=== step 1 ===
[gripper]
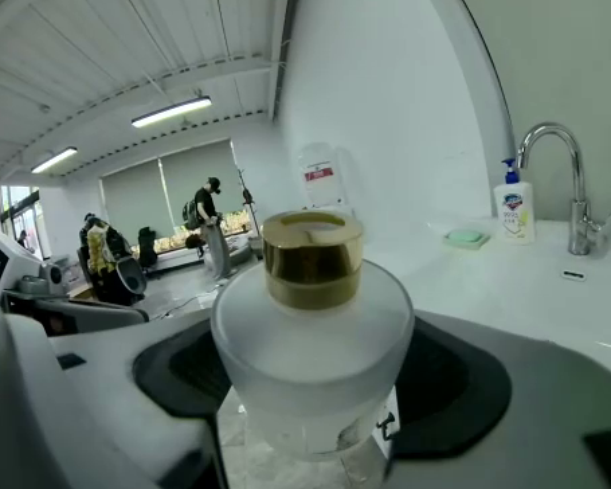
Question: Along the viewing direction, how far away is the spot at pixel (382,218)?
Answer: 1.08 m

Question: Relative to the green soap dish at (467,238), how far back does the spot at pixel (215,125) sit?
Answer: 3.10 m

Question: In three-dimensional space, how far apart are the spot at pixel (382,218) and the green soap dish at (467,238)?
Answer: 0.63 m

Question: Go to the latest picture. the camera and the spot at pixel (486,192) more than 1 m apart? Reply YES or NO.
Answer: NO

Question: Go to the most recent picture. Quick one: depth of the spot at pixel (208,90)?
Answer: 2.41 m

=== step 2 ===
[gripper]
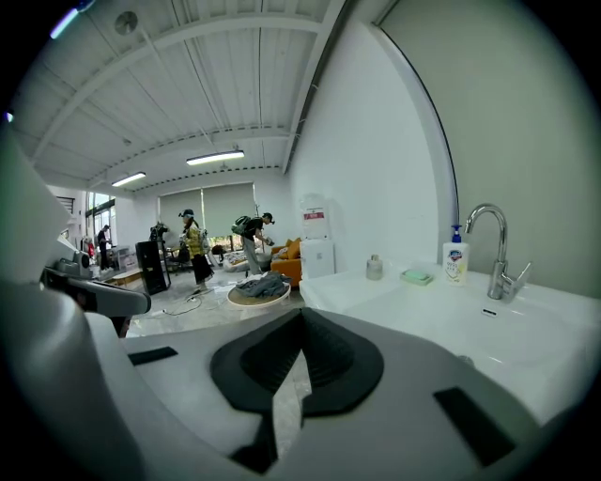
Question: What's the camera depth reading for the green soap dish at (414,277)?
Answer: 0.46 m

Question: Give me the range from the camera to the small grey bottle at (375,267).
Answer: 0.54 m

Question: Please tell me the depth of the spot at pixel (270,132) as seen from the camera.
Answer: 2.23 m

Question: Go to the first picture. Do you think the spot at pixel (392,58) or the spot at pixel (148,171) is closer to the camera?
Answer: the spot at pixel (392,58)

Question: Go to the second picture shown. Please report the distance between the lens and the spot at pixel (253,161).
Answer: 3.45 m

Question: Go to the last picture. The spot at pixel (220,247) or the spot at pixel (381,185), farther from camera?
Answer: the spot at pixel (220,247)

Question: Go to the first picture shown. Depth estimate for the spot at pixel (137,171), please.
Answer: 3.51 m

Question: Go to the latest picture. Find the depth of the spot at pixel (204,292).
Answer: 2.21 m

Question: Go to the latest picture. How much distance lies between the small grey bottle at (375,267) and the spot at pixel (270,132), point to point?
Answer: 2.82 m

